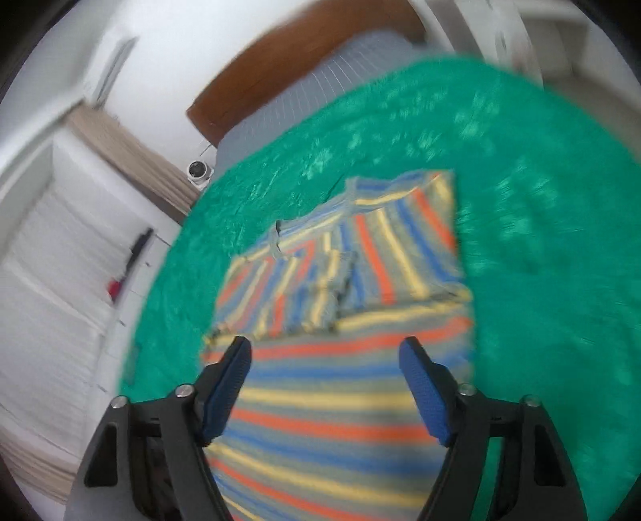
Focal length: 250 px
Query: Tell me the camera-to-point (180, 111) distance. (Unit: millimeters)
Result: 1448
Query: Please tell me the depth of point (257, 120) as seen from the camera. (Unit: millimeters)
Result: 1335
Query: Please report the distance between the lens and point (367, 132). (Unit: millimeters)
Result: 459
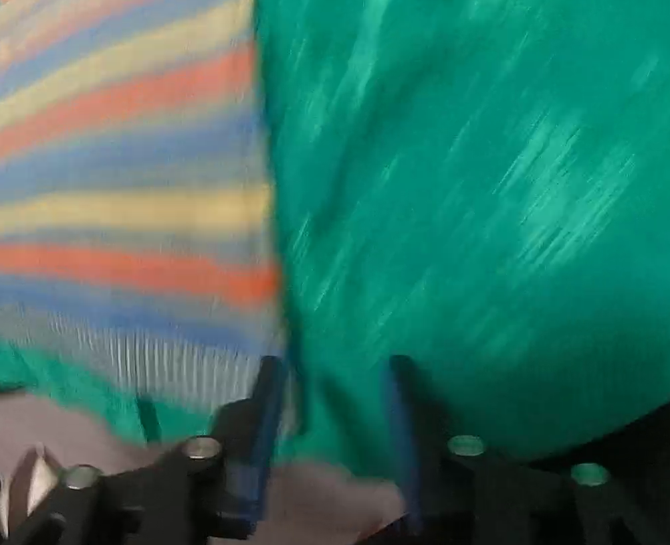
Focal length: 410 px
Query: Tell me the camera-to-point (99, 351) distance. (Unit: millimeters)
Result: 185
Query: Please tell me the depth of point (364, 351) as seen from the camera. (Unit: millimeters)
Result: 142
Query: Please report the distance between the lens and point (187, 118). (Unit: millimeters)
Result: 152
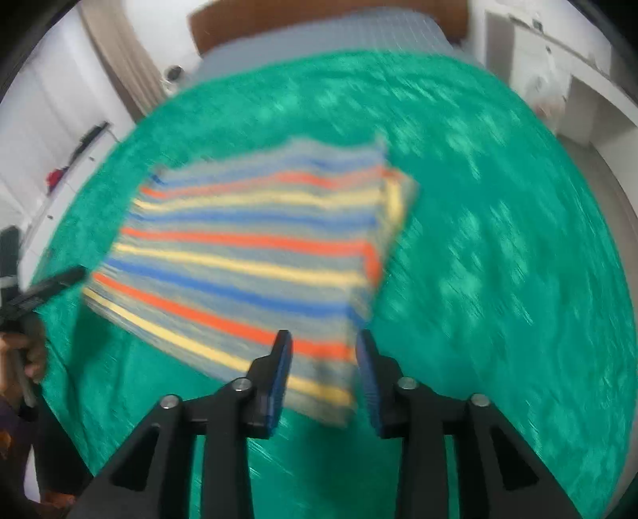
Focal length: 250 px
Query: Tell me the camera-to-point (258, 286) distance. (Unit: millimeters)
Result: 193
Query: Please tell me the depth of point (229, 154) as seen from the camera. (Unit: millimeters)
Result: 326
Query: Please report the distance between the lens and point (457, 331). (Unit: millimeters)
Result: 152
